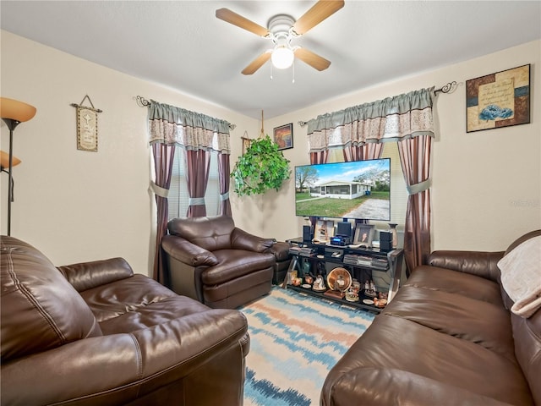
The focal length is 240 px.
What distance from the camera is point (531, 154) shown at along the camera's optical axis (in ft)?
6.82

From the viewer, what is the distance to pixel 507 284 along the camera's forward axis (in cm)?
139

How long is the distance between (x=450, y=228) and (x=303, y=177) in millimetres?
1755

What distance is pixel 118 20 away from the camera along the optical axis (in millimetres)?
1780

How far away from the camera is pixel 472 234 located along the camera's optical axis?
2.36m

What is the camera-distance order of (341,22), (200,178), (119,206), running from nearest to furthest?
(341,22) → (119,206) → (200,178)

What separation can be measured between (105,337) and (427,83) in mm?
3320

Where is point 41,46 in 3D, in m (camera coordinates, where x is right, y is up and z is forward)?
(-1.98, 1.35, 2.07)

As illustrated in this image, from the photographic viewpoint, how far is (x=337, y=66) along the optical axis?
7.97 ft

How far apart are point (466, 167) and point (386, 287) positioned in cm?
153

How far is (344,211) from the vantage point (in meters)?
2.91

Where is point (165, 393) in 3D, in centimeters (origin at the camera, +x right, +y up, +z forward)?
(-35, -63, 79)

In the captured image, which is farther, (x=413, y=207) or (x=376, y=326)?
(x=413, y=207)

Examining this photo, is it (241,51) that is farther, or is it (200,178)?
(200,178)

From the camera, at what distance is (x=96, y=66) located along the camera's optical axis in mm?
2379

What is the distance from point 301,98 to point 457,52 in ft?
5.44

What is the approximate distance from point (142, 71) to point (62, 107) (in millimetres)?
820

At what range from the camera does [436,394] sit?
682mm

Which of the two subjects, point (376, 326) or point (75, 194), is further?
point (75, 194)

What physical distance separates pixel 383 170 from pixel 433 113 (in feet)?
2.51

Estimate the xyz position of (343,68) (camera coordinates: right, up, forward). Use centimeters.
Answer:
(75, 139, 246)

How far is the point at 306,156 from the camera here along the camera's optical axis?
3549 mm

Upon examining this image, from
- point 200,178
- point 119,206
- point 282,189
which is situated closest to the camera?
point 119,206
